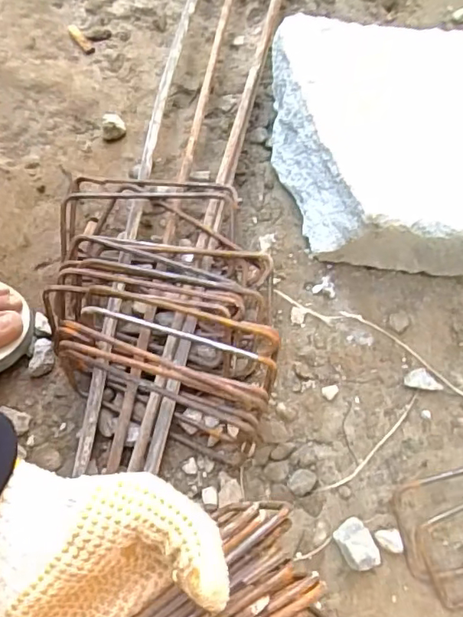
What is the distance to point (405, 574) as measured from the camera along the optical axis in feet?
1.303

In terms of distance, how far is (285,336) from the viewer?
454 millimetres

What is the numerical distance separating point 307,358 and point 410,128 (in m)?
0.195

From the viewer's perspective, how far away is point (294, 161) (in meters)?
0.479

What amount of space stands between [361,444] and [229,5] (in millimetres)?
440

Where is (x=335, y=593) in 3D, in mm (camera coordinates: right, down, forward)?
(76, 208, 393)

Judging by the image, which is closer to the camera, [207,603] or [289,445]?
[207,603]

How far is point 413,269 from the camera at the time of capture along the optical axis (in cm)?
45.9

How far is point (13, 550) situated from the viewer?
23.2 cm

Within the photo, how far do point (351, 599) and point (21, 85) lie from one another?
0.561 metres

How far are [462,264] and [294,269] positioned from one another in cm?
13.3

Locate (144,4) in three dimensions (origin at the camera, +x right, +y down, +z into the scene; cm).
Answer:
(-9.4, -32.4, 59.2)

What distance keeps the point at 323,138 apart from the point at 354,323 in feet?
0.490

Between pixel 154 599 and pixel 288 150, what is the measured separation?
0.372 m

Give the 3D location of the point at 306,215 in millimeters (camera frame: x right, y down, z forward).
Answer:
(64, -79, 474)

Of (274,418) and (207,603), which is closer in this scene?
(207,603)

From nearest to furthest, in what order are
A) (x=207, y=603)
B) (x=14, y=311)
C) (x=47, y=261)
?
(x=207, y=603) → (x=14, y=311) → (x=47, y=261)

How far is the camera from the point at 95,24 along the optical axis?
0.582 m

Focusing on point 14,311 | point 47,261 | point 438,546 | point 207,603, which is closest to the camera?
point 207,603

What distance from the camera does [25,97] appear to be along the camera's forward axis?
55.6cm

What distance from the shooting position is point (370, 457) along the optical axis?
41.7 cm

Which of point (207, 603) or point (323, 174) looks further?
point (323, 174)

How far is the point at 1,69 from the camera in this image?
566mm
